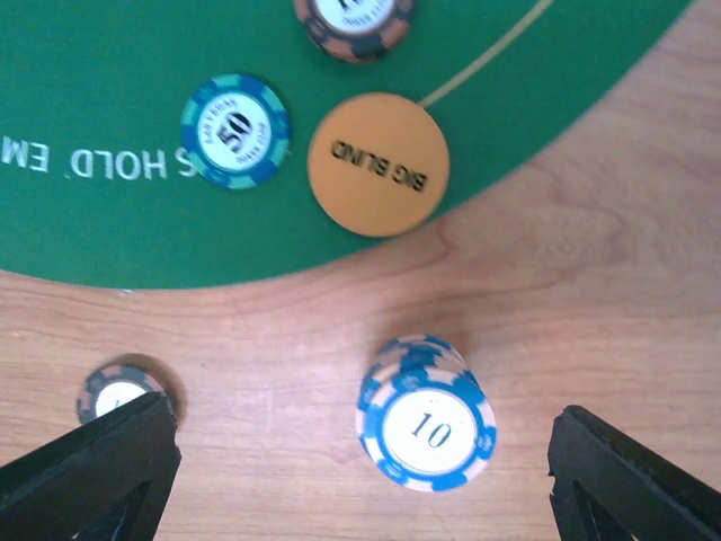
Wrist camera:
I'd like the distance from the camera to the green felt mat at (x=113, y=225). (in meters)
0.172 meters
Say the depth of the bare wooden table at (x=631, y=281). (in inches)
6.1 inches
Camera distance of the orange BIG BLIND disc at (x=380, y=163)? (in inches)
6.1 inches
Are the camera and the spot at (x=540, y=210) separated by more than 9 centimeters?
yep
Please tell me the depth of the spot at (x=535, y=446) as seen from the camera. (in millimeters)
168 millimeters
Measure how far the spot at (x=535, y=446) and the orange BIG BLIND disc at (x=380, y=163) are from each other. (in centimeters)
12.2 centimeters
